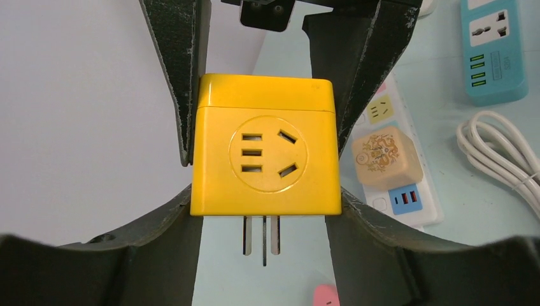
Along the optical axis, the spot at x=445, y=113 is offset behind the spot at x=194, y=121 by 22.8 cm.
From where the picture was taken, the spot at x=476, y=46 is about 30.6 cm away.
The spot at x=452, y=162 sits 32.3 cm from the camera.
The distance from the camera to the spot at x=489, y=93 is 28.8 cm.
